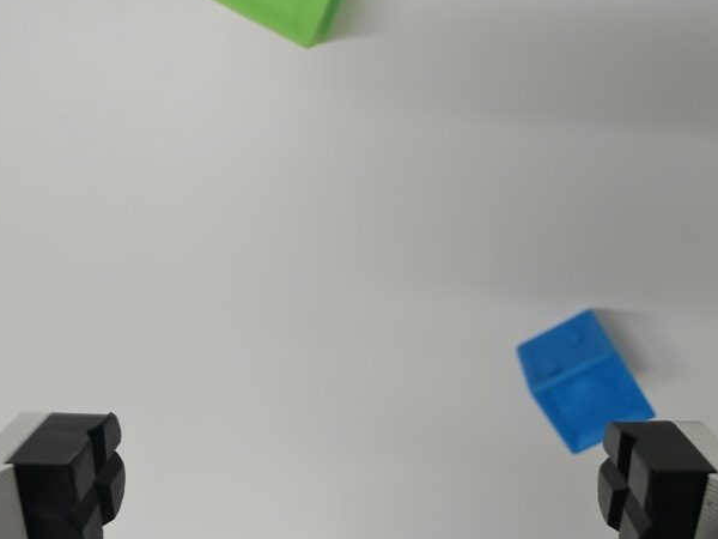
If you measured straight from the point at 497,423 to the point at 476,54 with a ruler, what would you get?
246 millimeters
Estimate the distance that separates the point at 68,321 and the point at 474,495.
312 millimeters
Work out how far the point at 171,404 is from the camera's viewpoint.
435 millimeters
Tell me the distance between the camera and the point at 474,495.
450 millimeters
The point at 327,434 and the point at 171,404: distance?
112 millimeters
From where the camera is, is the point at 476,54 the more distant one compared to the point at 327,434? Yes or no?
No
